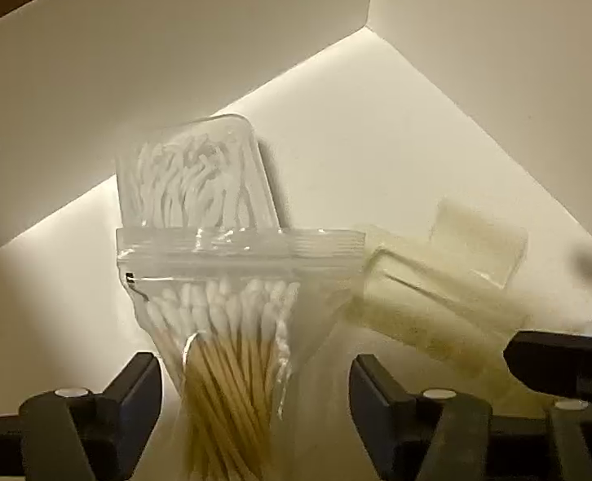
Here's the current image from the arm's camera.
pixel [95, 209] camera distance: 24.3 cm
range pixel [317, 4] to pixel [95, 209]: 13.1 cm
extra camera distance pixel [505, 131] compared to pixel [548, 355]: 9.9 cm
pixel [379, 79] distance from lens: 28.2 cm
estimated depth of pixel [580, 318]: 23.2 cm
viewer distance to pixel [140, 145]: 24.6 cm
